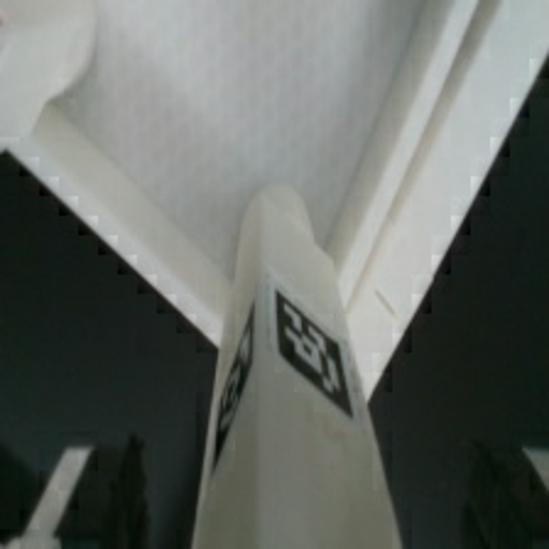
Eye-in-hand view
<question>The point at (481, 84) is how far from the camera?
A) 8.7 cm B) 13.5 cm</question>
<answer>B</answer>
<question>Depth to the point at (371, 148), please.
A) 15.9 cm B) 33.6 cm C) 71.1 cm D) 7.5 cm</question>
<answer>A</answer>
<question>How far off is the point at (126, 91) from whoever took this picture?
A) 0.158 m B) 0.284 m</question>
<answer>A</answer>
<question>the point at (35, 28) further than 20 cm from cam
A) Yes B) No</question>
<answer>B</answer>
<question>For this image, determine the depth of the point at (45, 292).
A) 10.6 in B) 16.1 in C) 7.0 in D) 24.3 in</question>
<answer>C</answer>
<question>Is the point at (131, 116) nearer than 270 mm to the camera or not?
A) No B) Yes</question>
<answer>B</answer>
